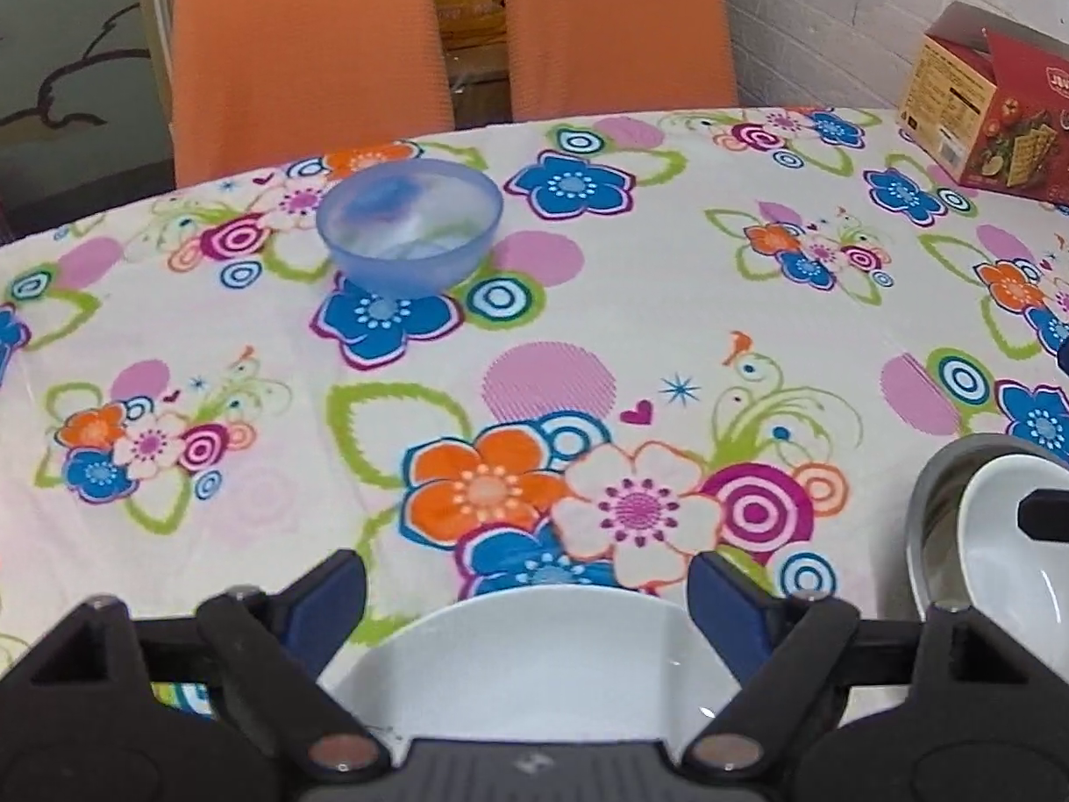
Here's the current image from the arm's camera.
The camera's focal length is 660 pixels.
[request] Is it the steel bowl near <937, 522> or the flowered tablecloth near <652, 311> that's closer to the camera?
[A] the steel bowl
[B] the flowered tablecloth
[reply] [A]
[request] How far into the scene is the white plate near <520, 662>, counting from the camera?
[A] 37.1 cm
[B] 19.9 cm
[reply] [B]
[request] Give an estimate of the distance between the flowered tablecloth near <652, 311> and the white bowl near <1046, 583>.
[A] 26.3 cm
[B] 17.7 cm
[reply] [A]
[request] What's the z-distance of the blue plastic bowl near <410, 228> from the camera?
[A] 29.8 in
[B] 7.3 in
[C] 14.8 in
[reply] [C]
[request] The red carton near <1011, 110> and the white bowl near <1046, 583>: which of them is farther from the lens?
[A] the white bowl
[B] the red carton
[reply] [B]
